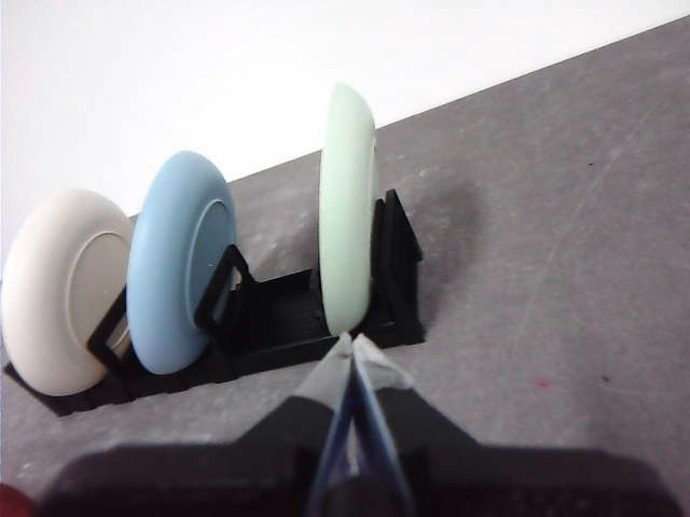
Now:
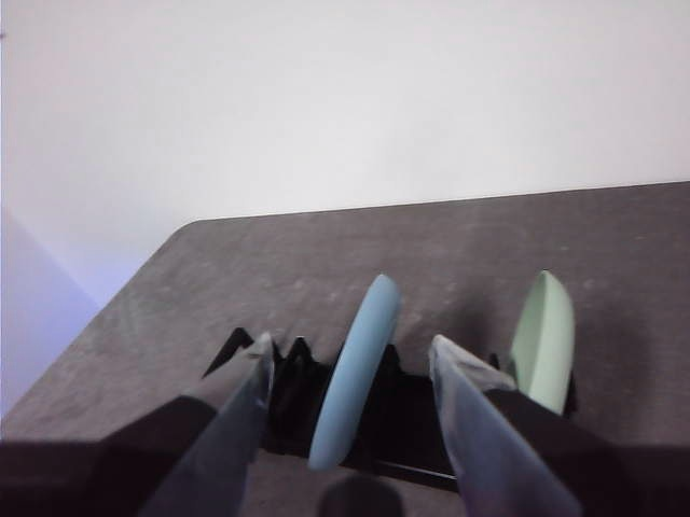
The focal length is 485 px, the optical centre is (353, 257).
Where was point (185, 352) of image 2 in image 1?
hidden
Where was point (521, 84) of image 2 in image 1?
[331, 18]
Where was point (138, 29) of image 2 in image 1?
out of view
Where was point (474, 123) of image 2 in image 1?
[300, 67]
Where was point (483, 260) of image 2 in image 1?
hidden
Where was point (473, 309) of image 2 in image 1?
hidden
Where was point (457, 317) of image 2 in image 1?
[310, 233]
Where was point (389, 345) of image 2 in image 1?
[230, 245]
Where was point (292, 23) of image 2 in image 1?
out of view
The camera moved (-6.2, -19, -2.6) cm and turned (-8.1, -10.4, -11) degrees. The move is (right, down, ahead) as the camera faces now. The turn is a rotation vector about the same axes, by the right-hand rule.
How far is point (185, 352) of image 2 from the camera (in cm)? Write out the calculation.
Same point in image 1: hidden, so can't triangulate
Estimated depth ~ 75.4 cm
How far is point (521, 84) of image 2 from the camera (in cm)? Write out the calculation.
Same point in image 1: (331, 18)
Lens distortion: small
With the camera's turn undone = (331, 18) rotated by (8.1, 10.4, 11) degrees = (479, -70)
Disparity in y = -70 - 84 = -154 px
Pixels from centre = -70 - 257 = -327 px
Depth = (focal length * move down - pixels from centre * move ahead) / disparity = (485 * (-19) - (-327) * (-2.6)) / (-154) = (-9215 - 850.2) / (-154) = -10065.2 / (-154) = 65.4 cm
